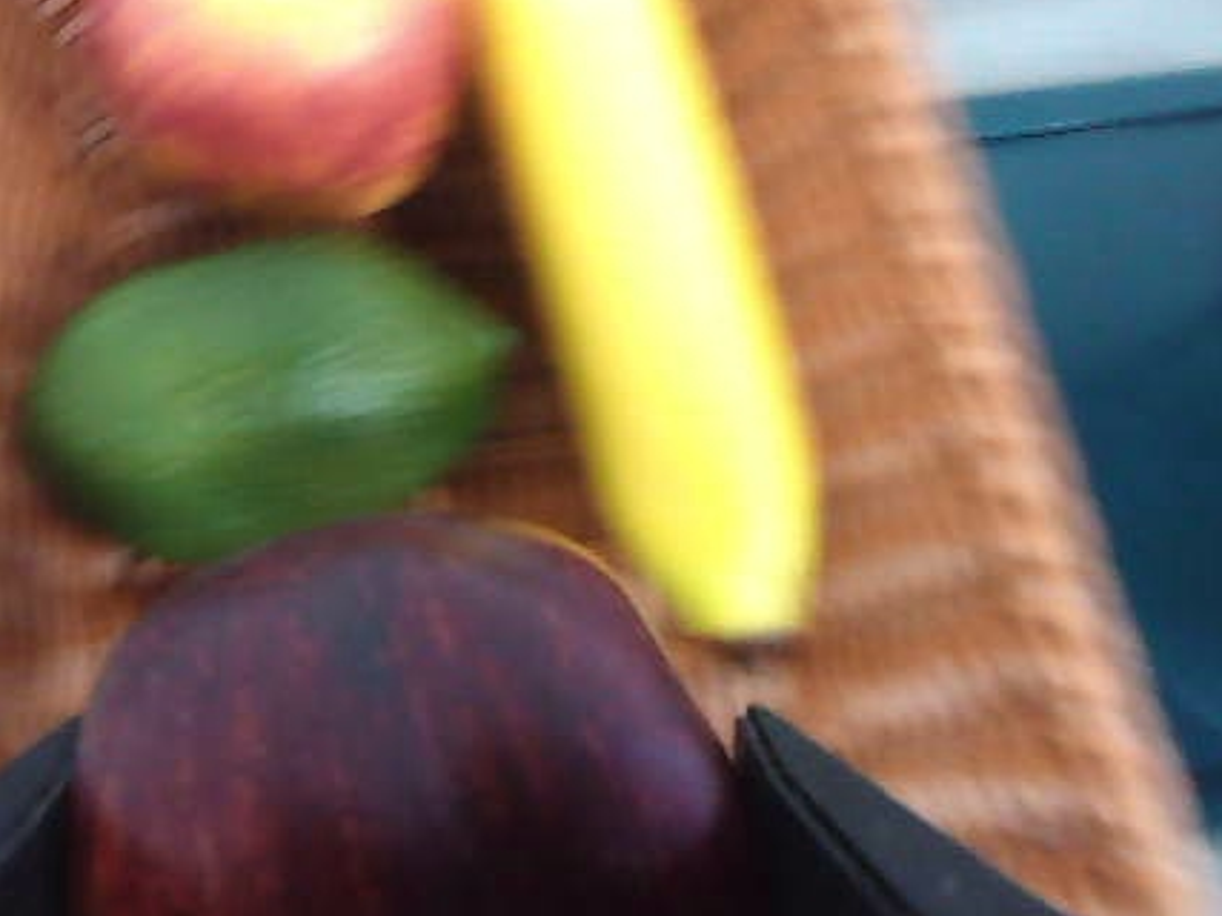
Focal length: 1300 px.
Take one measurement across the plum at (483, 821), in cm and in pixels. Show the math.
True span ≈ 5.2 cm
Opposite edges: (75, 821), (742, 821)
Span in the image = 742 - 75 = 667 px
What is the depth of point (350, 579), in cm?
10.5
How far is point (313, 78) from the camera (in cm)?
21.8
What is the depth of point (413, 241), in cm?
27.5
